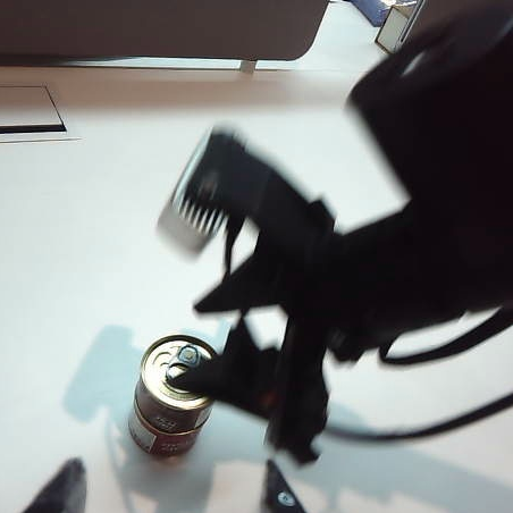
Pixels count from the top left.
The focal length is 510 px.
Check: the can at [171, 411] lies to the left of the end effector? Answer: yes
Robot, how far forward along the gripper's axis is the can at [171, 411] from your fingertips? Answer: 17.0 cm
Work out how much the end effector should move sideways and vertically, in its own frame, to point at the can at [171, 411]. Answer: left by 2.4 cm, then down by 14.7 cm
